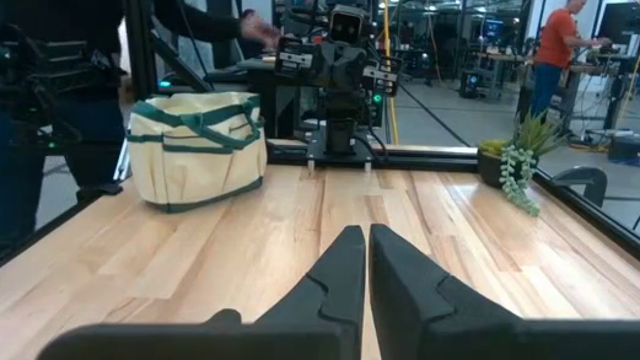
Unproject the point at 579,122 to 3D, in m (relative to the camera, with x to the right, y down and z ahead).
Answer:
(3.301, -0.735, 4.942)

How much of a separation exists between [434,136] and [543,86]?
136.6 centimetres

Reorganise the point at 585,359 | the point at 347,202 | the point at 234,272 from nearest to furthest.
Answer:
the point at 585,359 → the point at 234,272 → the point at 347,202

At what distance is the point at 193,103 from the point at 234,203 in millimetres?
158

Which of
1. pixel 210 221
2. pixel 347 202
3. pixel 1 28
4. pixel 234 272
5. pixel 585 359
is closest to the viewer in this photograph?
pixel 585 359

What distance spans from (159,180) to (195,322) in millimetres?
244

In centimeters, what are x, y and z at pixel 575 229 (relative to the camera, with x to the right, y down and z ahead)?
(36.2, 6.9, 55.2)

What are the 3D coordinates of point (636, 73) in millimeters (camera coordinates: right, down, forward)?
(3247, -1094, 3942)

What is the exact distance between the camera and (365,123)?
76.8 centimetres

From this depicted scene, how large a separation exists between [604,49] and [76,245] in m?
5.165

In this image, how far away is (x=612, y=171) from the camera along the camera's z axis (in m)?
3.574

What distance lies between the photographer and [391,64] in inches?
22.77

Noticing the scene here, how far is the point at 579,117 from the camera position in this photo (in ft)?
15.965

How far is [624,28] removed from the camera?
156.18 inches

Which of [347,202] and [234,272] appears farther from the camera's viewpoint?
[347,202]

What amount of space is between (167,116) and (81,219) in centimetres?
18.8

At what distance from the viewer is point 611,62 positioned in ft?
13.586

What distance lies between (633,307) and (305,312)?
0.470m

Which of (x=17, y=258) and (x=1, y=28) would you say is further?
(x=1, y=28)

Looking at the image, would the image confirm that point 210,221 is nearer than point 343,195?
Yes

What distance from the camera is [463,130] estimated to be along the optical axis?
4621mm

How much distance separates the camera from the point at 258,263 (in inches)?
17.81

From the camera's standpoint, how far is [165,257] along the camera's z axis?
45.8 centimetres
